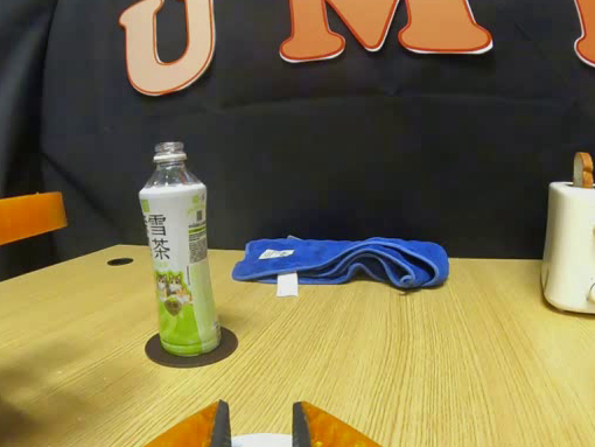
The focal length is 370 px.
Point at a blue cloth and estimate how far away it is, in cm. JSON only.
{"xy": [400, 262], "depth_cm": 48.0}
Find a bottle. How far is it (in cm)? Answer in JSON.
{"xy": [173, 197], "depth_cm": 30.0}
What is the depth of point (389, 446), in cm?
19.5
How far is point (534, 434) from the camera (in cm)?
16.1
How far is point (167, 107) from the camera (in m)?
0.72
